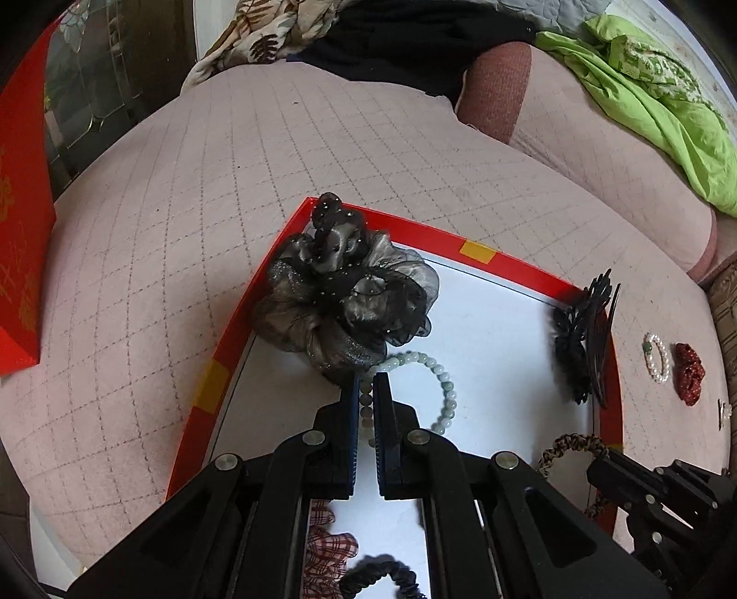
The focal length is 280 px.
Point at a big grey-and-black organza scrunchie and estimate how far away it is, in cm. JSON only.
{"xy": [346, 292], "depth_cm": 12.2}
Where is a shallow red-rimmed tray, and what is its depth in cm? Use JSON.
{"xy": [446, 250], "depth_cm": 19.1}
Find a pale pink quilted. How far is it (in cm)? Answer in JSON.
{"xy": [162, 233], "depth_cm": 18.7}
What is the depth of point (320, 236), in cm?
12.8
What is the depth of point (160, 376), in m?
0.14
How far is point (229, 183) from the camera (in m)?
0.22
